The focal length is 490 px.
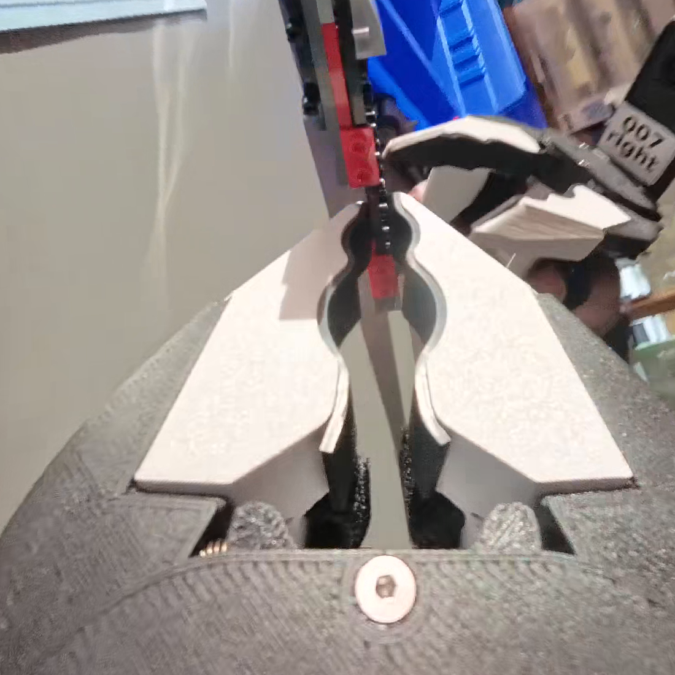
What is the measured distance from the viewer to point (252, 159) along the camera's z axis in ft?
0.674

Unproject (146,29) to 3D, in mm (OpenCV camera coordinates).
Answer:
(-69, -113, 171)

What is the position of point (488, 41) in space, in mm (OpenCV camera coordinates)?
(136, -267, 396)

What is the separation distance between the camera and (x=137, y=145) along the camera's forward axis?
156mm

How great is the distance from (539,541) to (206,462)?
0.044 metres

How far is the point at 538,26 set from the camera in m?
1.498

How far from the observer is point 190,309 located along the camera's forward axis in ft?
0.523

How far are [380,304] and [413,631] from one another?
0.109 metres

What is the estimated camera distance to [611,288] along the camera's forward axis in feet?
0.789

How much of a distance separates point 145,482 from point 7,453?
0.190 feet

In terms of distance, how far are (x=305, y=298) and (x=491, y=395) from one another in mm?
39

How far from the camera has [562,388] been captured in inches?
3.01

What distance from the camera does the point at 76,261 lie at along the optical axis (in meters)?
0.132

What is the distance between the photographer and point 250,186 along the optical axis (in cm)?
19.9

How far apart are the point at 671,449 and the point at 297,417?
0.172 ft

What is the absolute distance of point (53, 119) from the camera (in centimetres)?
13.4

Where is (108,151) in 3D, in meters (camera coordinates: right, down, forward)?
(-0.067, -0.056, 0.147)
